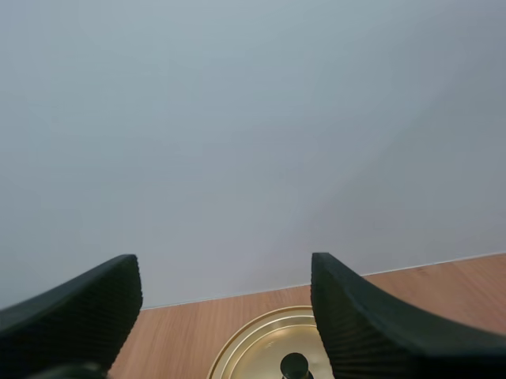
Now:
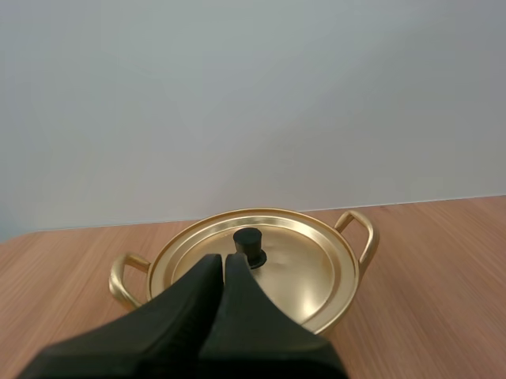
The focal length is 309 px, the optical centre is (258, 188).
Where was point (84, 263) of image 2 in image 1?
[134, 358]
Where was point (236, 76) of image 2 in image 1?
[261, 169]
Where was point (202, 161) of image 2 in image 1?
[235, 245]
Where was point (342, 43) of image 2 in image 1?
[364, 127]
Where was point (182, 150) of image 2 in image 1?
[215, 238]
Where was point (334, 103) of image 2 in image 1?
[361, 181]
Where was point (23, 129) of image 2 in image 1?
[68, 235]
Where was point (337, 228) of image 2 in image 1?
hidden
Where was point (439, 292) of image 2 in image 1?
out of view
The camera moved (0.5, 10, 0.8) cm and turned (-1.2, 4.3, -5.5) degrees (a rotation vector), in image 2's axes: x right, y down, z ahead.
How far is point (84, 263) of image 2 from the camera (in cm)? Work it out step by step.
In image 1: (134, 358)
Lens distortion: small
Corrected for the turn = (134, 358) rotated by (1.2, -4.3, 5.5) degrees = (92, 342)
Disparity in y = 342 - 263 = 79 px
Pixels from centre = 342 - 188 = 154 px
Depth = (focal length * move down - pixels from centre * move ahead) / disparity = (309 * 10 - 154 * 0.8) / 79 = (3090 - 123.2) / 79 = 2966.8 / 79 = 37.6 cm
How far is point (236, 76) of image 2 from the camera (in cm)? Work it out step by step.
In image 1: (261, 169)
Lens distortion: small
Corrected for the turn = (261, 169) rotated by (1.2, -4.3, 5.5) degrees = (240, 162)
Disparity in y = 162 - 76 = 86 px
Pixels from centre = 162 - 188 = -26 px
Depth = (focal length * move down - pixels from centre * move ahead) / disparity = (309 * 10 - (-26) * 0.8) / 86 = (3090 - (-20.8)) / 86 = 3110.8 / 86 = 36.2 cm
